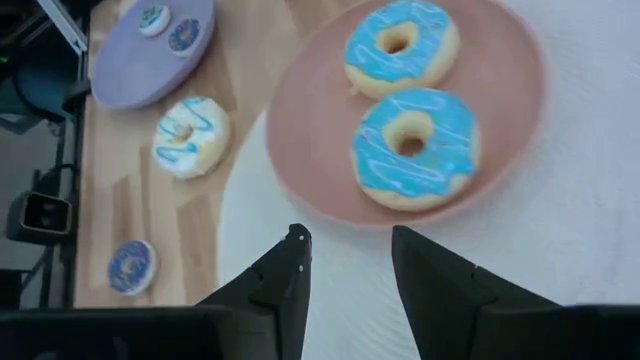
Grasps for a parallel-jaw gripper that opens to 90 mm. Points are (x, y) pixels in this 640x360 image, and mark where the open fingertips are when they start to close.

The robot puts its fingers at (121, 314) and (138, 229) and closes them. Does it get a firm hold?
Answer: Yes

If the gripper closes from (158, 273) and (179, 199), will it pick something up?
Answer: No

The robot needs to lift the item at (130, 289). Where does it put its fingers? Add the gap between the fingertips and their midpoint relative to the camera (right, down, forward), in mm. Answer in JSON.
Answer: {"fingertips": [[127, 307], [149, 231]], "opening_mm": 69, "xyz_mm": [-168, 79, 298]}

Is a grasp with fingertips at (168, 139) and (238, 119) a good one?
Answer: Yes

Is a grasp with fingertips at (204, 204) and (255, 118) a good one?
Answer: No

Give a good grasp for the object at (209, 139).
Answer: [[174, 180], [226, 104]]

